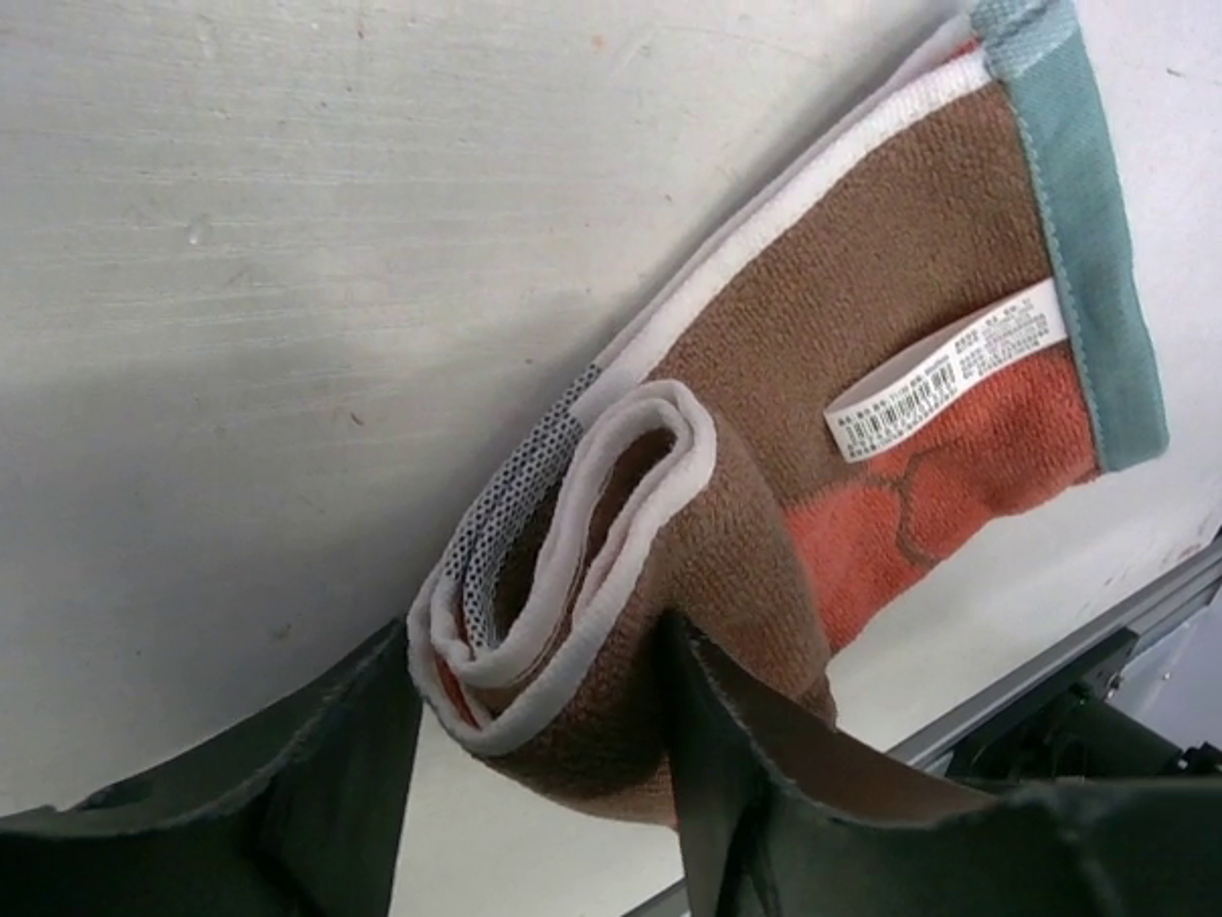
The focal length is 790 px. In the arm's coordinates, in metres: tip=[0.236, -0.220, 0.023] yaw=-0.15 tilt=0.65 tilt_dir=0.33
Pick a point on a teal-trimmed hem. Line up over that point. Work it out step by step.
Teal-trimmed hem: pixel (1030, 39)
Where the gripper would land: (544, 622)
Offset right in the image ≈ 0.115 m
Offset up in the image ≈ 0.094 m
Image right, in the arm's axes = (cos(yaw), sin(yaw)) = (cos(-0.15), sin(-0.15)) = (0.989, -0.149)
Image up, in the arm's axes = (-sin(yaw), cos(yaw)) = (0.149, 0.989)
Move = offset right × image right + offset up × image up = 0.115 × (0.989, -0.149) + 0.094 × (0.149, 0.989) = (0.128, 0.076) m
Goal = tip + move = (0.236, -0.220) + (0.128, 0.076) = (0.364, -0.144) m
Length of the move = √(0.128² + 0.076²) = 0.149 m
Lined up before moving (within 0.02 m)? 0.149 ≥ 0.02, so no
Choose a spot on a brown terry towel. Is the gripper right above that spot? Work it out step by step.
Brown terry towel: pixel (688, 484)
Where the gripper would land: (544, 622)
Offset right in the image ≈ 0.018 m
Offset up in the image ≈ 0.032 m
Image right, in the arm's axes = (cos(yaw), sin(yaw)) = (cos(-0.15), sin(-0.15)) = (0.989, -0.149)
Image up, in the arm's axes = (-sin(yaw), cos(yaw)) = (0.149, 0.989)
Move = offset right × image right + offset up × image up = 0.018 × (0.989, -0.149) + 0.032 × (0.149, 0.989) = (0.023, 0.029) m
Goal = tip + move = (0.236, -0.220) + (0.023, 0.029) = (0.259, -0.191) m
Length of the move = √(0.023² + 0.029²) = 0.037 m
Lined up (within 0.02 m)? 0.037 ≥ 0.02, so no
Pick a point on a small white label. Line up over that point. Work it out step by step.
Small white label: pixel (919, 383)
Where the gripper would land: (544, 622)
Offset right in the image ≈ 0.096 m
Offset up in the image ≈ 0.028 m
Image right, in the arm's axes = (cos(yaw), sin(yaw)) = (cos(-0.15), sin(-0.15)) = (0.989, -0.149)
Image up, in the arm's axes = (-sin(yaw), cos(yaw)) = (0.149, 0.989)
Move = offset right × image right + offset up × image up = 0.096 × (0.989, -0.149) + 0.028 × (0.149, 0.989) = (0.099, 0.013) m
Goal = tip + move = (0.236, -0.220) + (0.099, 0.013) = (0.335, -0.207) m
Length of the move = √(0.099² + 0.013²) = 0.100 m
Lined up before moving (within 0.02 m)? 0.100 ≥ 0.02, so no
